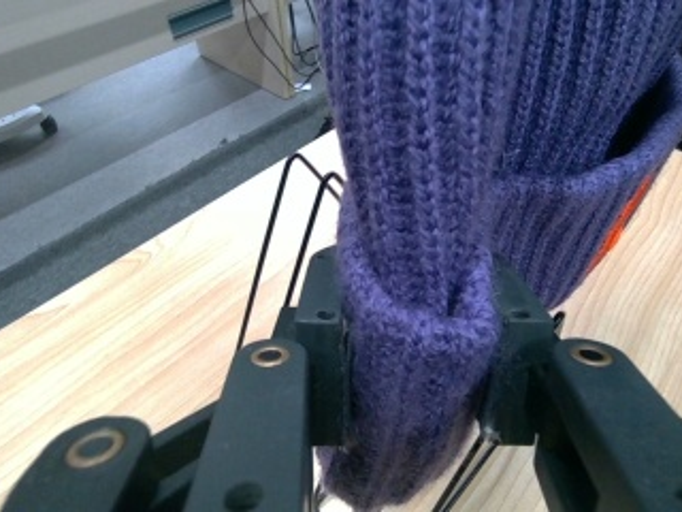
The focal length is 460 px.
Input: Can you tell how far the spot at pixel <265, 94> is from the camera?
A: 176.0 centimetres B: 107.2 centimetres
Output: A
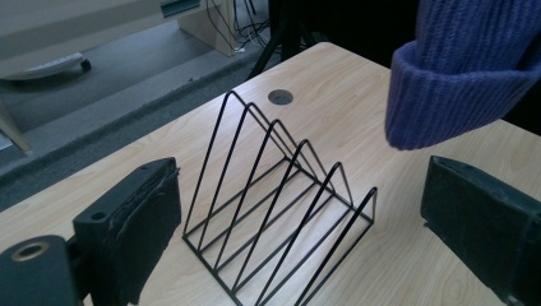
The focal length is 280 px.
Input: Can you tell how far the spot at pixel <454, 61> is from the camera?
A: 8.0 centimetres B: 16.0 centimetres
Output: B
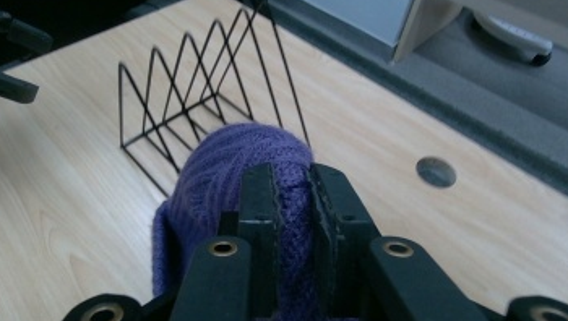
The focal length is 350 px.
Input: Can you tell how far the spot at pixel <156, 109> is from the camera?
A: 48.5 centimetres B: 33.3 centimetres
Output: A
